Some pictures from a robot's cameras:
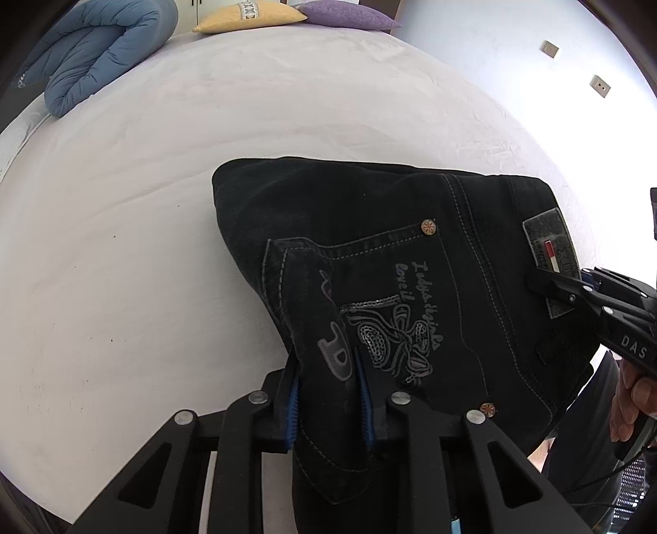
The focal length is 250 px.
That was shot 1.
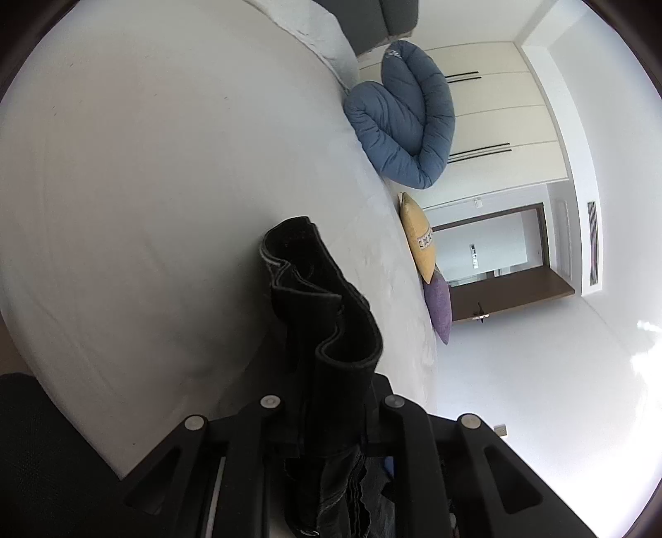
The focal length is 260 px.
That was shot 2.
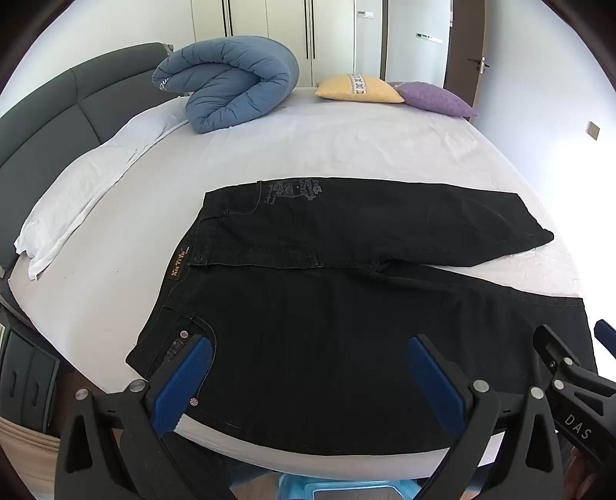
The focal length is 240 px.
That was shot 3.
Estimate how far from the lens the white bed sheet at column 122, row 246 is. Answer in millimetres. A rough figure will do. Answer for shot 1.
That's 174 mm.
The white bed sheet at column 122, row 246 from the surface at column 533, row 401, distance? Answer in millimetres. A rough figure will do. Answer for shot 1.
Just about 355 mm.
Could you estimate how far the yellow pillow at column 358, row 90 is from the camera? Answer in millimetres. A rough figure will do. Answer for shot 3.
785 mm from the camera.
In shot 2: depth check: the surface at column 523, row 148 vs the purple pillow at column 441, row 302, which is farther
My answer is the surface at column 523, row 148.
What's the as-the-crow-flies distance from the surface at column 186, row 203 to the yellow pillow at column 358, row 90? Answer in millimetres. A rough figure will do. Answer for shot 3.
About 826 mm apart.
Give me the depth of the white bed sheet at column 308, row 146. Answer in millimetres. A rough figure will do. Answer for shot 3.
It's roughly 550 mm from the lens.
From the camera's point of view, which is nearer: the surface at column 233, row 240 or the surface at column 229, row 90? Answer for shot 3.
The surface at column 233, row 240 is closer.
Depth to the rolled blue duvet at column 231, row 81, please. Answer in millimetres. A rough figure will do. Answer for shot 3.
644 mm, roughly.
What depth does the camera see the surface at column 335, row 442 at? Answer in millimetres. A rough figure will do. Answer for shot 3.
181 mm, roughly.
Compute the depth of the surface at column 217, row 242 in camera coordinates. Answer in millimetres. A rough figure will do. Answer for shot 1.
It's roughly 186 mm from the lens.
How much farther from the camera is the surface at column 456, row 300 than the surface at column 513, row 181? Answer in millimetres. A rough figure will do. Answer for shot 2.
It's 939 mm deeper.
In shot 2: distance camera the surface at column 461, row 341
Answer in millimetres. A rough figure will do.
I'd estimate 2712 mm.
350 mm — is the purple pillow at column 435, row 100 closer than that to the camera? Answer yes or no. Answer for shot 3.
no
